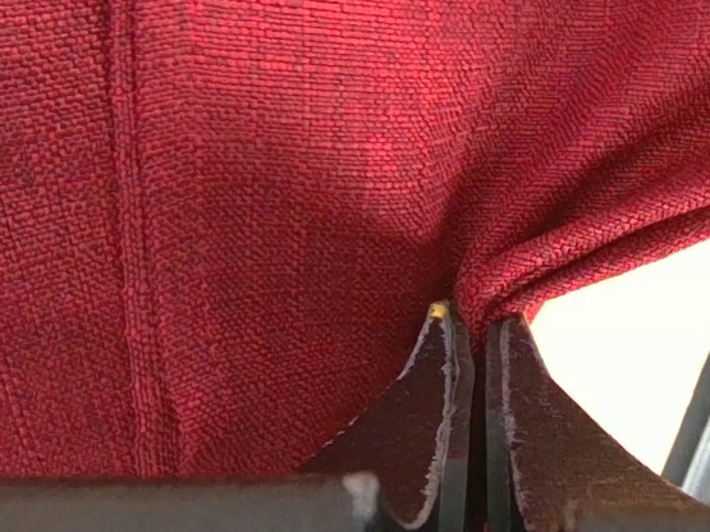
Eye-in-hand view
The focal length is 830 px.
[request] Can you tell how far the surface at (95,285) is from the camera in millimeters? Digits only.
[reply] 124
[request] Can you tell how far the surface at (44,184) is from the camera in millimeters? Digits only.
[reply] 117
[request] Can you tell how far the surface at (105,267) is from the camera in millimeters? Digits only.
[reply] 123
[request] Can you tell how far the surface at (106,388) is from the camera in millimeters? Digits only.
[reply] 129
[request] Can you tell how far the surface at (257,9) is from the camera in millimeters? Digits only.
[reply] 121
